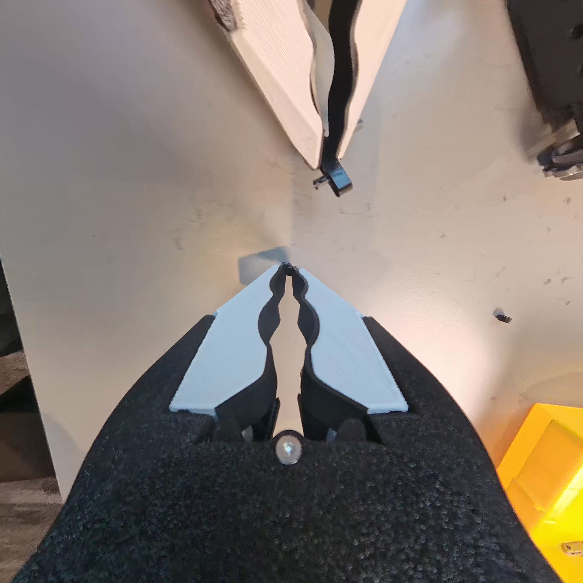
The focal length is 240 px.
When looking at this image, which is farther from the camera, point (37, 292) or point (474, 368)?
point (474, 368)

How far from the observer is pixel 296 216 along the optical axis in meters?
0.15

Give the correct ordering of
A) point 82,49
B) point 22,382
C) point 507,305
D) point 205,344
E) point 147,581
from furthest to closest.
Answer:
point 22,382 → point 507,305 → point 82,49 → point 205,344 → point 147,581

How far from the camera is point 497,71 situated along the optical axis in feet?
0.44

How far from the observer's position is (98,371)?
17.4 cm

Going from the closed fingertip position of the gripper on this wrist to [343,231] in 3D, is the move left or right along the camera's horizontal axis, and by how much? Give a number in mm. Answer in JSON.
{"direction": "right", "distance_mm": 33}

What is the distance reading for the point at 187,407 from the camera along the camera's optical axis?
0.209 ft

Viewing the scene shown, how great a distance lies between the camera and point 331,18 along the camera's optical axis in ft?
0.29

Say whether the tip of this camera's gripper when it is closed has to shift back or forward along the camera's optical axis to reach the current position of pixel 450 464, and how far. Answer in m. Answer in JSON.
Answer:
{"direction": "back", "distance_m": 0.100}

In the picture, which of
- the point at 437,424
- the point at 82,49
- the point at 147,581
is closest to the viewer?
the point at 147,581

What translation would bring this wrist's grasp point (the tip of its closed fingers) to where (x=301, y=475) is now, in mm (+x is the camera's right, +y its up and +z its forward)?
(2, -51, -104)

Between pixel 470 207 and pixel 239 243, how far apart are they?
14.8 centimetres

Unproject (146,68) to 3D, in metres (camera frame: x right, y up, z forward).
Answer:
(-0.073, 0.112, 0.123)

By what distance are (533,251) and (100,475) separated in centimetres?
24.5

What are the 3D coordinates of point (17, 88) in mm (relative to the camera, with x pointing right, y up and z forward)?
(-136, 101, 121)

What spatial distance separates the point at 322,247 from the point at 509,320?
146mm

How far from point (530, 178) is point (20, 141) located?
29.2 cm

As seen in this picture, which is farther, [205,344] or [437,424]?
[205,344]

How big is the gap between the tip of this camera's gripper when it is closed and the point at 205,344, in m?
0.08

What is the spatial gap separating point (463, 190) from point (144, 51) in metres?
0.19

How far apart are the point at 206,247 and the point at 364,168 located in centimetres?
10.7

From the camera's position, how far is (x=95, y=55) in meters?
0.12

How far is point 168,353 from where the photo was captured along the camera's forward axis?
3.11 inches

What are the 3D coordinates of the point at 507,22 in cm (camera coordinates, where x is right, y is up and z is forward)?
(11.2, 13.9, 12.6)

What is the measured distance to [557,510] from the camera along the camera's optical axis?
0.17 meters

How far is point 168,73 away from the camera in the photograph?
0.406ft

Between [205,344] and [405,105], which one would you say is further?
[405,105]
